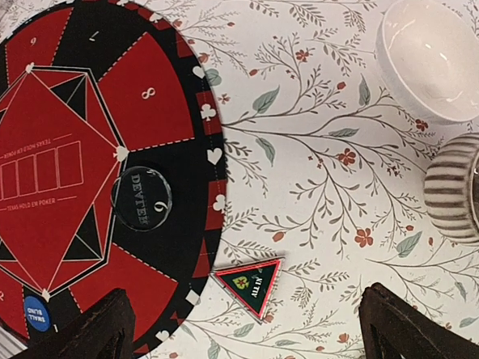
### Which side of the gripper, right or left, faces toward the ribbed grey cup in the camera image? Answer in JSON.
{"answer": "right"}

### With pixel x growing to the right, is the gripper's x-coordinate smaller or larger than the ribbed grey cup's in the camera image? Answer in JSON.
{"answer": "smaller"}

